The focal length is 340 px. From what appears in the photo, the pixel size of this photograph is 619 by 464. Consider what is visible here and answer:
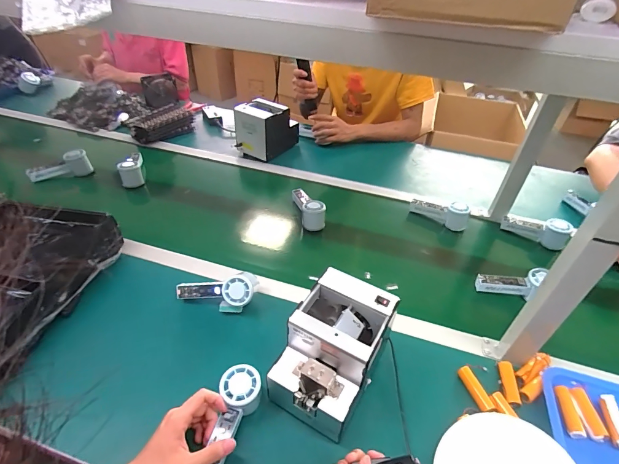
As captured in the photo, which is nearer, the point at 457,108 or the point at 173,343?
the point at 173,343

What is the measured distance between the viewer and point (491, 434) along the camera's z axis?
46.5 cm

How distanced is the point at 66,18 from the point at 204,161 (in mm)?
646

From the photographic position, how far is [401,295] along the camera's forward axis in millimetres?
797

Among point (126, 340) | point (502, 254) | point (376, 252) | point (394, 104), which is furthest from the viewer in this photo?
point (394, 104)

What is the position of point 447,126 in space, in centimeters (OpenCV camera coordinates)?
(68.9, -52.4, 167.2)

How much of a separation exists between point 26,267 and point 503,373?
877 millimetres

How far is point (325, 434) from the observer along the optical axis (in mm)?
500

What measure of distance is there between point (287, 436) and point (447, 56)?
21.66 inches

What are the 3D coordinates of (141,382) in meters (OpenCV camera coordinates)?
(-0.308, 0.276, 0.640)

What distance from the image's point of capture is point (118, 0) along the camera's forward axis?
476 mm

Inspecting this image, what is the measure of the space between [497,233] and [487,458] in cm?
63.3

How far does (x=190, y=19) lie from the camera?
1.481 feet

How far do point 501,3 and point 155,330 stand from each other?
0.736 meters

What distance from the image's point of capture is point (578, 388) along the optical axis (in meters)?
0.540

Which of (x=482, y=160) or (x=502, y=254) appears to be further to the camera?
(x=482, y=160)

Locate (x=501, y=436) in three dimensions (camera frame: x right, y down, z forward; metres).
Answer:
(0.265, 0.280, 0.462)

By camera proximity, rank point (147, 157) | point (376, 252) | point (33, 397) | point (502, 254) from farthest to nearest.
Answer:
point (147, 157)
point (502, 254)
point (376, 252)
point (33, 397)

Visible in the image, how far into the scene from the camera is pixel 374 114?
1353 millimetres

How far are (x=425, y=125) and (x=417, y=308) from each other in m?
0.893

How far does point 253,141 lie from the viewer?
110.4 centimetres

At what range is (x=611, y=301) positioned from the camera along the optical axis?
84.5cm
